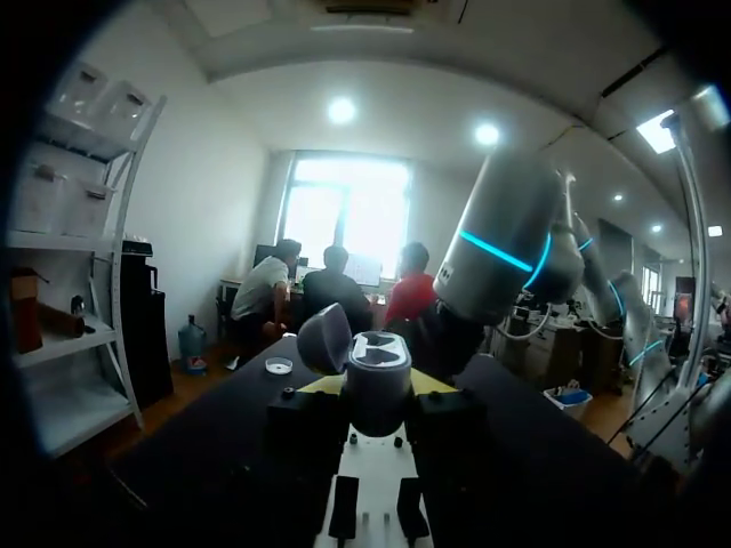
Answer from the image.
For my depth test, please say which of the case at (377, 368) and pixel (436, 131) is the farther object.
pixel (436, 131)
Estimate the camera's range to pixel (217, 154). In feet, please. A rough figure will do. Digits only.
6
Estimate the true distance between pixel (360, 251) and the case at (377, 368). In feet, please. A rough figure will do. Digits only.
9
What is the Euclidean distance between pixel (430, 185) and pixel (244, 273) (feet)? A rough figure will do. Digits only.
8
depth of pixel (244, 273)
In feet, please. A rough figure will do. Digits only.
9
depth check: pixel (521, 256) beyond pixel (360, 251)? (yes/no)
no
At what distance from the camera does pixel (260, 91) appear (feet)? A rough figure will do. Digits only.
5
